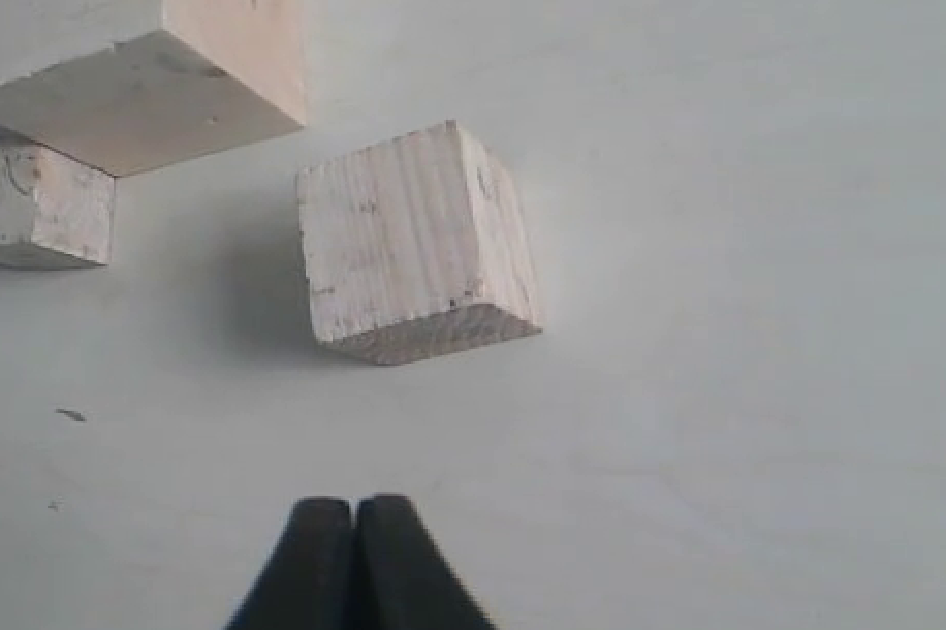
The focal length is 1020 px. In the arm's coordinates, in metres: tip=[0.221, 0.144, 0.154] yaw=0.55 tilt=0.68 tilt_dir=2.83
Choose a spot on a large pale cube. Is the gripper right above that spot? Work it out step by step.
Large pale cube: at (416, 246)
Going straight down, the gripper lands at: (635, 501)
Offset right in the image ≈ -0.046 m
Offset up in the image ≈ 0.065 m
Image right, in the arm's axes = (cos(yaw), sin(yaw)) = (cos(0.55), sin(0.55)) = (0.853, 0.523)
Image up, in the arm's axes = (-sin(yaw), cos(yaw)) = (-0.523, 0.853)
Move = offset right * image right + offset up * image up = -0.046 * (0.853, 0.523) + 0.065 * (-0.523, 0.853) = (-0.073, 0.031) m
Target = tip + move = (0.221, 0.144) + (-0.073, 0.031) = (0.148, 0.175) m
Length of the move = sqrt((-0.073)^2 + 0.031^2) = 0.079 m
Lined up (within 0.02 m)? 0.079 >= 0.02, so no
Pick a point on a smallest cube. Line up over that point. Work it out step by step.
Smallest cube: at (29, 207)
Going straight down, the gripper lands at: (635, 501)
Offset right in the image ≈ -0.191 m
Offset up in the image ≈ 0.092 m
Image right, in the arm's axes = (cos(yaw), sin(yaw)) = (cos(0.55), sin(0.55)) = (0.853, 0.523)
Image up, in the arm's axes = (-sin(yaw), cos(yaw)) = (-0.523, 0.853)
Move = offset right * image right + offset up * image up = -0.191 * (0.853, 0.523) + 0.092 * (-0.523, 0.853) = (-0.211, -0.021) m
Target = tip + move = (0.221, 0.144) + (-0.211, -0.021) = (0.010, 0.123) m
Length of the move = sqrt((-0.211)^2 + (-0.021)^2) = 0.212 m
Lined up before moving (within 0.02 m)? 0.212 >= 0.02, so no
